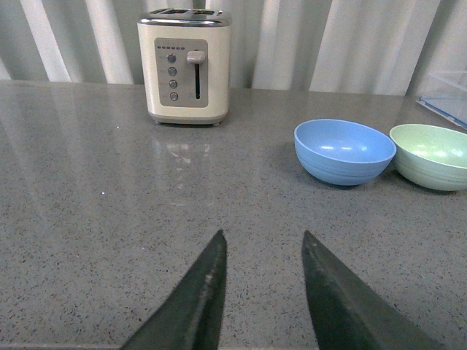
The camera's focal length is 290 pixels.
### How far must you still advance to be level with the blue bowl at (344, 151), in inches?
13.1 in

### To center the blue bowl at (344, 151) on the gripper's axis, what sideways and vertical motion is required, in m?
0.164 m to the right / 0.117 m down

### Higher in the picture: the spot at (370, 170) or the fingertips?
the spot at (370, 170)

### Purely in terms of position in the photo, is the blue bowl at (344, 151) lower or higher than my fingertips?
higher

